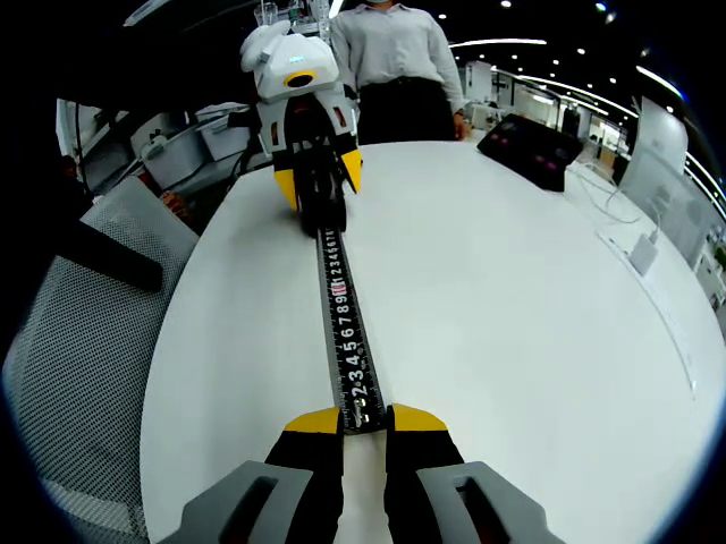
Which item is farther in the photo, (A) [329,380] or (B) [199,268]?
(B) [199,268]

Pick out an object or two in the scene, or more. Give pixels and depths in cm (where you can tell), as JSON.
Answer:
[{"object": "person", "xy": [391, 57]}, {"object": "numbered blade", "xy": [344, 329], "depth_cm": 15.9}, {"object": "case", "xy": [318, 198], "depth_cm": 23.9}]

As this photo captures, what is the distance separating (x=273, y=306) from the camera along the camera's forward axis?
196 mm

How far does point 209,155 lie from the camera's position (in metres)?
1.096

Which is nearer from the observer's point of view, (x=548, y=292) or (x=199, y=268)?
(x=548, y=292)

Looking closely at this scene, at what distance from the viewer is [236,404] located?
0.449 feet

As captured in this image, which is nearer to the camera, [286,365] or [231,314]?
[286,365]

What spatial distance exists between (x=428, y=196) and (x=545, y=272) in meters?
0.182

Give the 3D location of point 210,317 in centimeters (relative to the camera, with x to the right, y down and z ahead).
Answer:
(-14.8, 2.8, 19.3)

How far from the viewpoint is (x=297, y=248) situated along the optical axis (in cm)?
24.8

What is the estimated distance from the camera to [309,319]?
18.3 centimetres

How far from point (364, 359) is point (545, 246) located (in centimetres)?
23.5

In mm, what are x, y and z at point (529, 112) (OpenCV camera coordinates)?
(3368, -3637, 3068)

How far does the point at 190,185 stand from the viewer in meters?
0.860

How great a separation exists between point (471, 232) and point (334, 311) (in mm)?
171

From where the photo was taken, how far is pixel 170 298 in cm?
23.4

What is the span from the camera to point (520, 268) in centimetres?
19.7

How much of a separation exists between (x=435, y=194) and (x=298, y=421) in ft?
1.028
